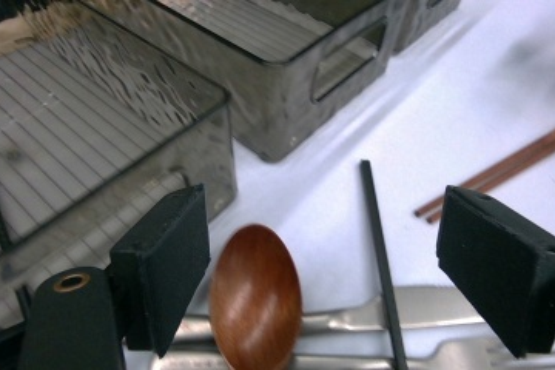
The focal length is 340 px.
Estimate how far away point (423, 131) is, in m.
0.252
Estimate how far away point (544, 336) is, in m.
0.068
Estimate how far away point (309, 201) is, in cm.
20.9
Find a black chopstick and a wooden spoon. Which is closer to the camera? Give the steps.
Black chopstick: at (381, 247), depth ≈ 19.1 cm
Wooden spoon: at (253, 296), depth ≈ 15.7 cm
Depths: 15.7 < 19.1
Closer: wooden spoon
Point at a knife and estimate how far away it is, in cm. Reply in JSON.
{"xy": [398, 304], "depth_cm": 17.0}
